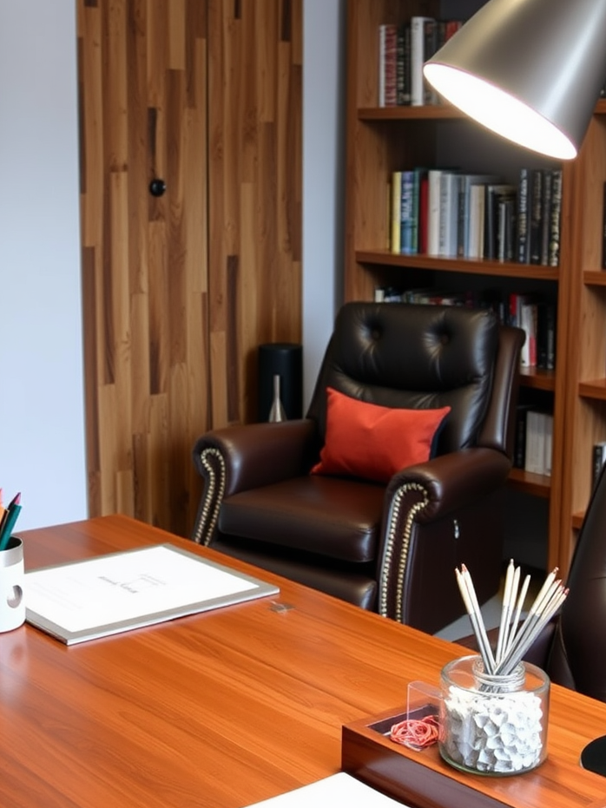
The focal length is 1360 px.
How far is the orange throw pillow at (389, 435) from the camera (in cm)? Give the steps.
Opposite edges: (326, 394), (449, 413)
Physical size: about 35.8 cm
Size in the image = sqrt((449 - 326)^2 + (413 - 394)^2) = 124 px
Depth = focal length * physical size / size in the image = 1360 * 35.8 / 124 = 392.6 cm
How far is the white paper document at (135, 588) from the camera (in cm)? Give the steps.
Opposite edges: (28, 623), (247, 576)
Physical size: about 34.7 cm
Size in the image = sqrt((247 - 28)^2 + (623 - 576)^2) = 224 px
Depth = focal length * physical size / size in the image = 1360 * 34.7 / 224 = 210.7 cm
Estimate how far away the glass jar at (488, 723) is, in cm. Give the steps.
Opposite edges: (478, 655), (478, 774)
Physical size: about 12.0 cm
Size in the image = 774 - 655 = 119 px
Depth = focal length * physical size / size in the image = 1360 * 12.0 / 119 = 137.1 cm
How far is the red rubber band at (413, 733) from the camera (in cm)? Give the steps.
Opposite edges: (388, 735), (438, 728)
Physical size: about 5.4 cm
Size in the image = sqrt((438 - 388)^2 + (735 - 728)^2) = 50 px
Depth = focal length * physical size / size in the image = 1360 * 5.4 / 50 = 146.9 cm
